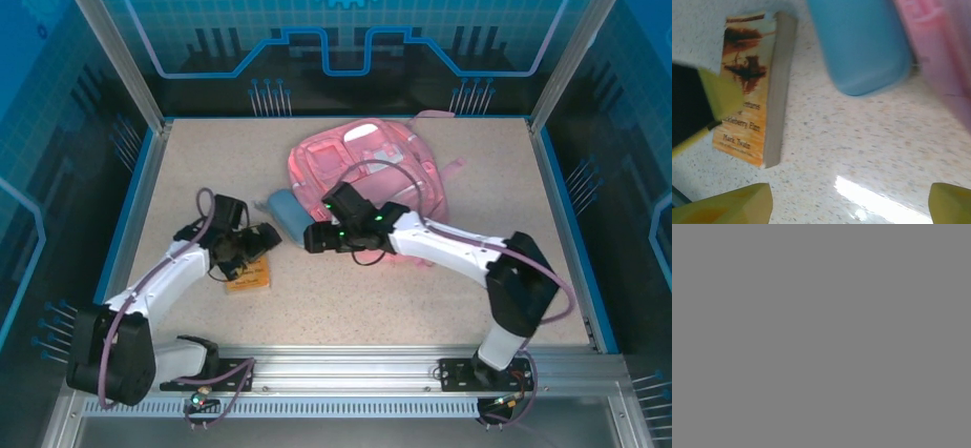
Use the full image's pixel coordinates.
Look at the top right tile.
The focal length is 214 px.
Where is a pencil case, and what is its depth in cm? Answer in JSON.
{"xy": [857, 36], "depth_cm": 17.0}
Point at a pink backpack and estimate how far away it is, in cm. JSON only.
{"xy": [965, 64], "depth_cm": 12.8}
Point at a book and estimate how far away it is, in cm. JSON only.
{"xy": [754, 91], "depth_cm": 24.5}
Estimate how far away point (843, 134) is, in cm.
22.3
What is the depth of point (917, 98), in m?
0.191
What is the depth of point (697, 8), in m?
0.333
